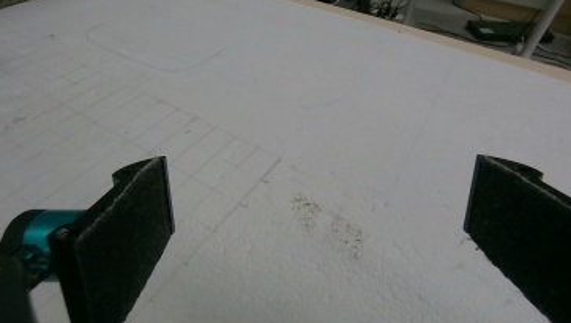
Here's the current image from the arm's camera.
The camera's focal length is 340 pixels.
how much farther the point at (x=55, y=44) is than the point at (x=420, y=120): 5.6 centimeters
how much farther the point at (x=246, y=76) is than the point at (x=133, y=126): 5.9 centimeters
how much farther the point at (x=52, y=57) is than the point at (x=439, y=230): 11.5 centimeters
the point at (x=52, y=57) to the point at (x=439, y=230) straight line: 36.0 centimeters
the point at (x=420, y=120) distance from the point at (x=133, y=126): 22.5 centimeters
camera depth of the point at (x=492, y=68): 34.9 centimeters
